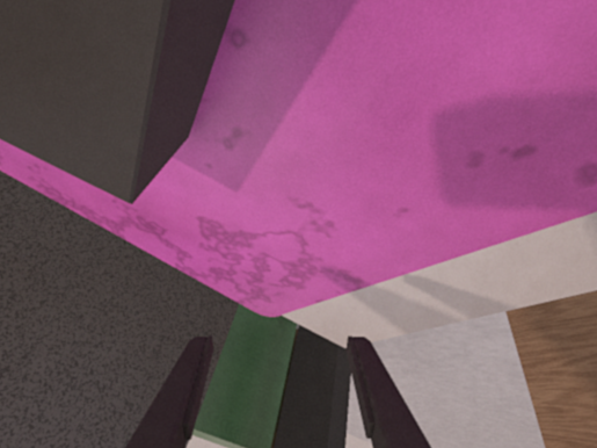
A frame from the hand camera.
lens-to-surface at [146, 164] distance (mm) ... 84
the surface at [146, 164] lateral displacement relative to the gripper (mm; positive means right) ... -38
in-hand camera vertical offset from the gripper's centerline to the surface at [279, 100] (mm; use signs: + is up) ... 66
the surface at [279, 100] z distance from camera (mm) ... 99
